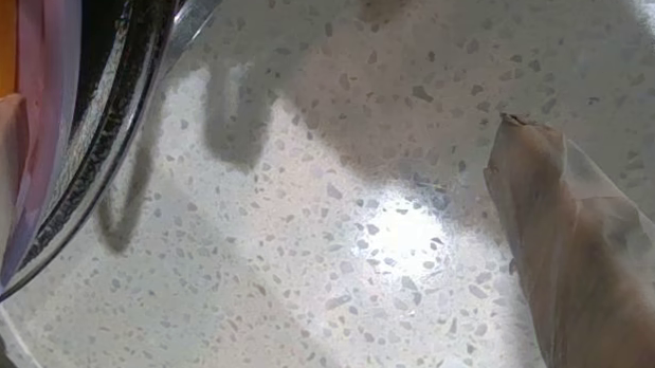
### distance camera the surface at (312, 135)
19.6 cm

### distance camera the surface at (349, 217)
20.4 cm

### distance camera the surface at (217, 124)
20.3 cm

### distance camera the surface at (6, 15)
12.6 cm

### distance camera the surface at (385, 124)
18.9 cm

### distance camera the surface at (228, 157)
20.7 cm

